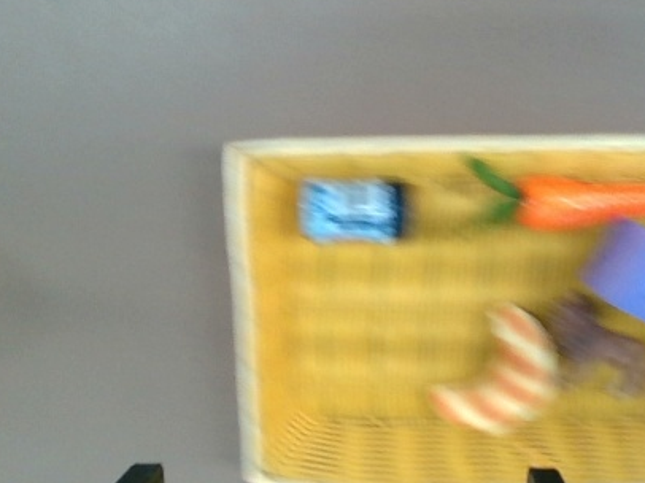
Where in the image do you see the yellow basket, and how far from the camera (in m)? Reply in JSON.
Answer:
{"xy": [243, 320], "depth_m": 0.468}

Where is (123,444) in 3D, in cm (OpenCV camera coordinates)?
(-18.1, 18.6, 57.9)

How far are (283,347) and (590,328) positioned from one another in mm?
252

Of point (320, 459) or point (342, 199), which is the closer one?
point (342, 199)

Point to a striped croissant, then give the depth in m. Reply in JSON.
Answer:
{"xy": [504, 377], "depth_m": 0.489}

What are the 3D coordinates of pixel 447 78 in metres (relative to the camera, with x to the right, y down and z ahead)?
(0.097, -0.127, 0.475)

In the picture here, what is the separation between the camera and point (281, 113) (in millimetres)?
494

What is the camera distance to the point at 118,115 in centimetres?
50.9

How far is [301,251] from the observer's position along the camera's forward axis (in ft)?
1.673

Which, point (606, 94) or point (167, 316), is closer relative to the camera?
point (606, 94)

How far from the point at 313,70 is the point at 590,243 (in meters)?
0.263

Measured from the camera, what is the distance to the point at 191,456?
0.575m

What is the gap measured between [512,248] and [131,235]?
0.316 m

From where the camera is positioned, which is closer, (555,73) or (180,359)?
(555,73)

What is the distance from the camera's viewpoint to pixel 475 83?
0.473m

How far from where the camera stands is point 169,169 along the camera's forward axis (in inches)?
20.25

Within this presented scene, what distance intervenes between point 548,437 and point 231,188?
344mm

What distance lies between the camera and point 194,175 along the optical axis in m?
0.513

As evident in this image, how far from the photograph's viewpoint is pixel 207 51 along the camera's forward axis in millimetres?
490
